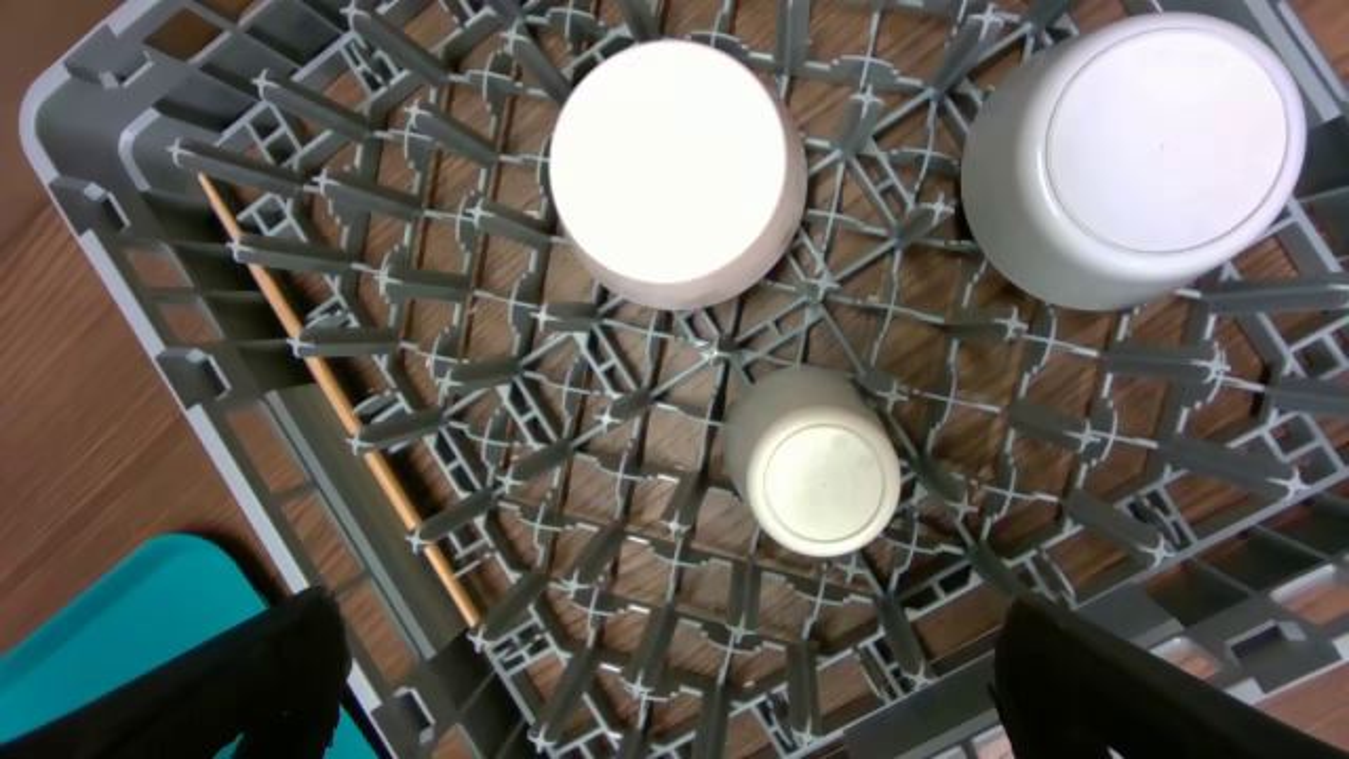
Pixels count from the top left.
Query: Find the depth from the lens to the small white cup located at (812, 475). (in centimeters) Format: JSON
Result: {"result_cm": 25.4}
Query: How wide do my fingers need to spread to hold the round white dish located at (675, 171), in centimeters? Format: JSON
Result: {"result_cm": 10.1}
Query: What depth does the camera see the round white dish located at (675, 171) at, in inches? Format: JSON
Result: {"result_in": 10.9}
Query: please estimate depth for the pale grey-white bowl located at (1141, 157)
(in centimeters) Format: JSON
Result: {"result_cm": 24.6}
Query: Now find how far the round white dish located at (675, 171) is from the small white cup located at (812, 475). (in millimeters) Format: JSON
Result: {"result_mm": 132}
